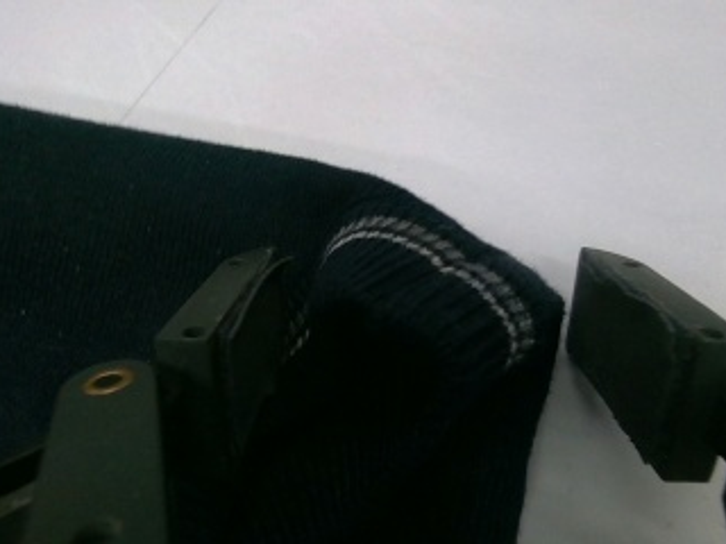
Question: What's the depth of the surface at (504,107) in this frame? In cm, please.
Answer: Roughly 14.2 centimeters

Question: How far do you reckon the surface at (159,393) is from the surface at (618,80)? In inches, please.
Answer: Roughly 5.8 inches

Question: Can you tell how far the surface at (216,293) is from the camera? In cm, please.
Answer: Roughly 8.3 centimeters

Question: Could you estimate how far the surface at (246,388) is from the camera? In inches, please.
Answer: Roughly 3.1 inches

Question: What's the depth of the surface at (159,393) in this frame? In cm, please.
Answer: Roughly 7.0 centimeters

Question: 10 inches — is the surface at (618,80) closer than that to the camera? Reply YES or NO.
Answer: YES

